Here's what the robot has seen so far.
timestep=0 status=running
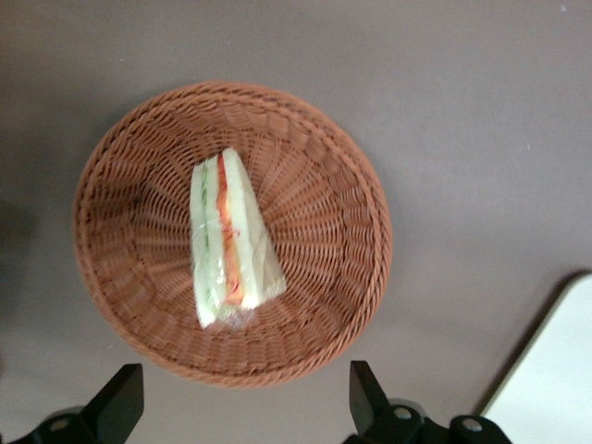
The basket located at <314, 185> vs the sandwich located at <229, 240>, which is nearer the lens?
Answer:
the sandwich
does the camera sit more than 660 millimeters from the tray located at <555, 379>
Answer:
no
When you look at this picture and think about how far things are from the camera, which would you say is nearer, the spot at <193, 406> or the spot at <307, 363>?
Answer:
the spot at <307, 363>
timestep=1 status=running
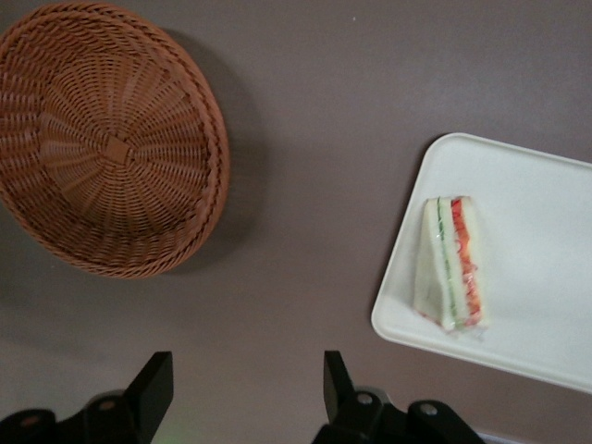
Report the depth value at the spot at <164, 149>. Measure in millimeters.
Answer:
418 millimeters
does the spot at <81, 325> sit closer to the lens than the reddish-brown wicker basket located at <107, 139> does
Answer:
no
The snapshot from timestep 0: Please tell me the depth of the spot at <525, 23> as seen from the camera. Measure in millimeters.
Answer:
322 millimeters
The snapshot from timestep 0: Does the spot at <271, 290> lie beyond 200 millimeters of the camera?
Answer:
yes
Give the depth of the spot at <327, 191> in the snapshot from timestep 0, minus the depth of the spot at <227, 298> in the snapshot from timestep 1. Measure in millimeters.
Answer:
-133 millimeters
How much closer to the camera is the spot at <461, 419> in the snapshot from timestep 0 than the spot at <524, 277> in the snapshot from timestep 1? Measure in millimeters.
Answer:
327 millimeters
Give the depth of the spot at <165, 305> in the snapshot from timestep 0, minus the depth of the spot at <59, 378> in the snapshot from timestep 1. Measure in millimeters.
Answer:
-180 millimeters
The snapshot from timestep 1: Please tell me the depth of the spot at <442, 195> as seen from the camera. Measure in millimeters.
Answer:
410 millimeters
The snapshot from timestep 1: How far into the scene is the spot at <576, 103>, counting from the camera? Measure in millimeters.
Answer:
369 millimeters
